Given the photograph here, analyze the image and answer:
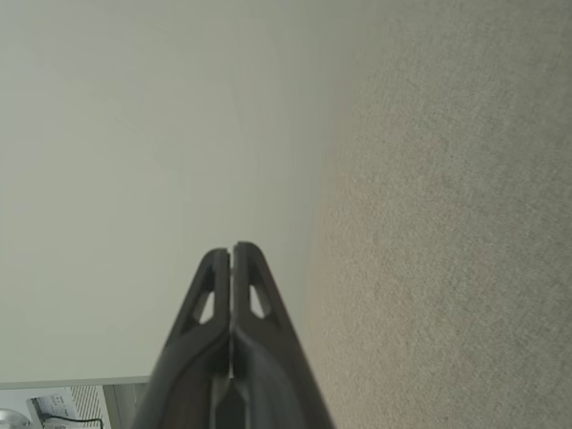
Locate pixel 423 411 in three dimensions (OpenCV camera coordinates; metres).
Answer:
(0.071, 0.104, 0.256)

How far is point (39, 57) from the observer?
0.50 meters

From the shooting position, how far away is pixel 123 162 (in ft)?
2.02

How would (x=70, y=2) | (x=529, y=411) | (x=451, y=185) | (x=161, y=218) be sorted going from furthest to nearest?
(x=161, y=218) > (x=70, y=2) > (x=451, y=185) > (x=529, y=411)

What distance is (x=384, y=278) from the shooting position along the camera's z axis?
0.990 ft

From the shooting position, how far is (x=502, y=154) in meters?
0.19

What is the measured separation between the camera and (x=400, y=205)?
27.8 cm

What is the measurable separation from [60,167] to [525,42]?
0.57 metres

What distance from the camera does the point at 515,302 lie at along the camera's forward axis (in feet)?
0.62

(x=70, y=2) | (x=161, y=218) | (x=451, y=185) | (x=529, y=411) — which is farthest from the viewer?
(x=161, y=218)

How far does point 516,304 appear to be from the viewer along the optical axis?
18.8cm

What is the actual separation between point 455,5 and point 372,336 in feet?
0.67

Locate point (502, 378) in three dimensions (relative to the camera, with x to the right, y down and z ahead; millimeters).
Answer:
(85, 65, 197)

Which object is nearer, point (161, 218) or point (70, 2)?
point (70, 2)

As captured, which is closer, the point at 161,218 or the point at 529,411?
the point at 529,411

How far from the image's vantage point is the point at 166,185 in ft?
2.14

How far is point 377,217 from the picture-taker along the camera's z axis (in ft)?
1.02

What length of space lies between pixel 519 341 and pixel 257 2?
1.595 feet

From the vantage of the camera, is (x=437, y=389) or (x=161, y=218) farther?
(x=161, y=218)

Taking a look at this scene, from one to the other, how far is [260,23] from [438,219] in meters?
0.42

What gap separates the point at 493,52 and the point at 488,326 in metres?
0.11

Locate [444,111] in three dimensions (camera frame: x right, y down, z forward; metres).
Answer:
(0.073, -0.048, 0.231)

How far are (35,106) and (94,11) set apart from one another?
13.7cm
